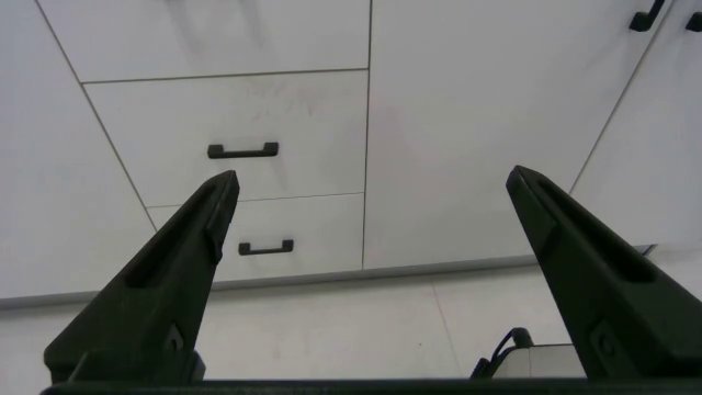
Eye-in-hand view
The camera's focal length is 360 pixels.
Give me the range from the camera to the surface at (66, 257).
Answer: about 66.3 cm
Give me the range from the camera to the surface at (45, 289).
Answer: about 71.8 cm
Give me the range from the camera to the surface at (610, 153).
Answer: about 63.0 cm
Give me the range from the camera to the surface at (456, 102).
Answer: about 53.1 cm
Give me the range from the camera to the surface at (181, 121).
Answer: about 50.7 cm
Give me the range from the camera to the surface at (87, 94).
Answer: about 47.2 cm
